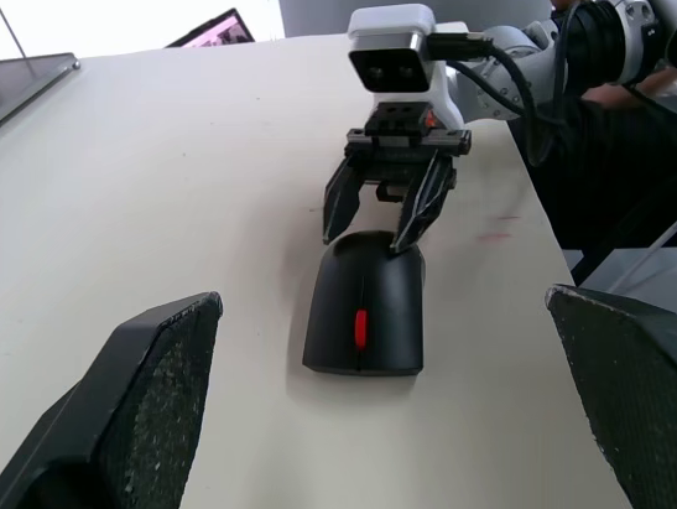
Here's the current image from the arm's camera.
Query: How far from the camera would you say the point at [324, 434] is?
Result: Around 21.7 centimeters.
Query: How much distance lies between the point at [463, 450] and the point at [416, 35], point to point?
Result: Around 20.2 centimeters.
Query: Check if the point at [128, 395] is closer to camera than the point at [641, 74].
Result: Yes.
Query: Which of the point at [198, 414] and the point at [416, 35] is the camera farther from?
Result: The point at [416, 35].
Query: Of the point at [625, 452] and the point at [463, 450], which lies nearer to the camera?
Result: The point at [625, 452].
